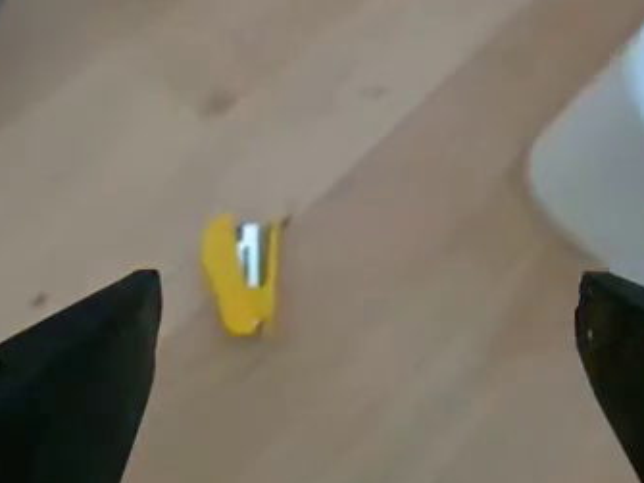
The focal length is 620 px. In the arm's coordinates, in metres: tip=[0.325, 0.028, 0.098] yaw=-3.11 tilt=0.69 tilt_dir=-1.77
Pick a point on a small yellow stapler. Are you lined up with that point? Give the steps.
Small yellow stapler: pixel (241, 276)
Where the gripper would land, going straight down: (280, 336)
Gap right in the image ≈ -0.014 m
Gap up in the image ≈ 0.016 m
Image right, in the arm's axes = (cos(yaw), sin(yaw)) = (cos(-3.11), sin(-3.11)) = (-1.000, -0.032)
Image up, in the arm's axes = (-sin(yaw), cos(yaw)) = (0.032, -1.000)
Move = gap right · image right + gap up · image up = -0.014 · (-1.000, -0.032) + 0.016 · (0.032, -1.000) = (0.015, -0.016) m
Target = tip + move = (0.325, 0.028) + (0.015, -0.016) = (0.340, 0.012) m
Length of the move = √(0.015² + (-0.016)²) = 0.022 m
Lined up (within 0.02 m)? 0.022 ≥ 0.02, so no
